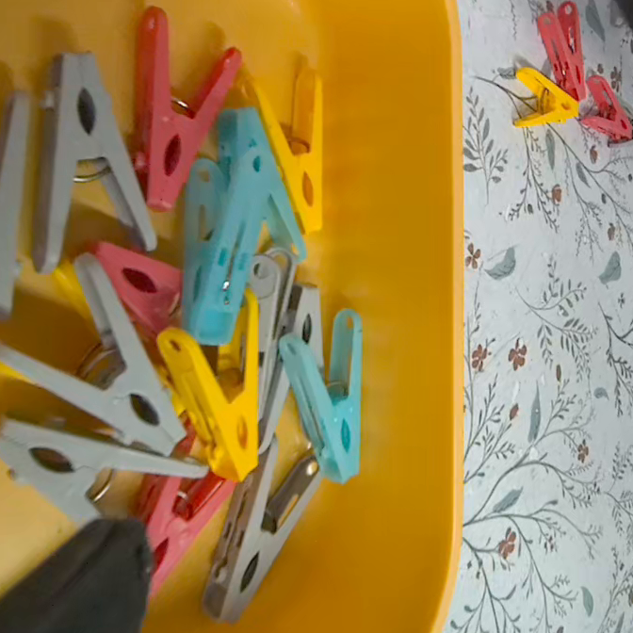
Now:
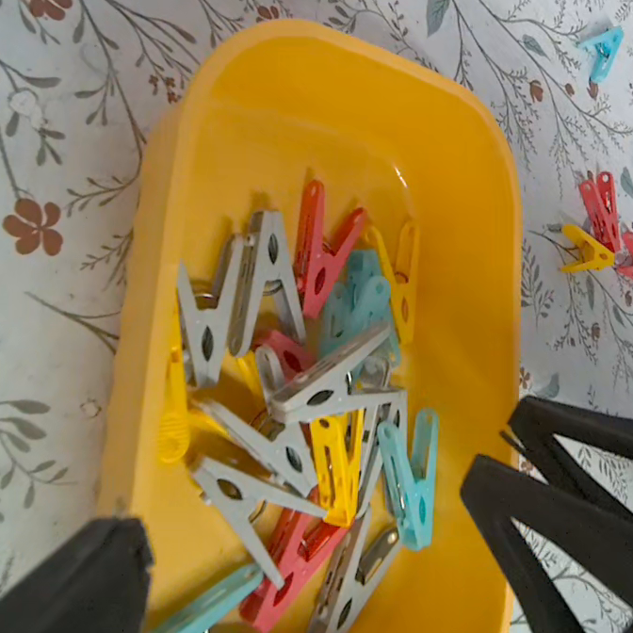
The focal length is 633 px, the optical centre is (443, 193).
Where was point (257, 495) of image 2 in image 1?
[97, 461]
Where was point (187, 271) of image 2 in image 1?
out of view
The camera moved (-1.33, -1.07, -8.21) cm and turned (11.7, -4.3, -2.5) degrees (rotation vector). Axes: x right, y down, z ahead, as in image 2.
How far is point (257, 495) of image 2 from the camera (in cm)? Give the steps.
Match in image 1: (97, 461)
Lens distortion: small, but non-square pixels can throw off triangulation
Depth by eye ≈ 23.9 cm
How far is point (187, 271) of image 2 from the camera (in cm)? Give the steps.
Match in image 1: out of view, so can't triangulate
Depth by eye ≈ 24.5 cm
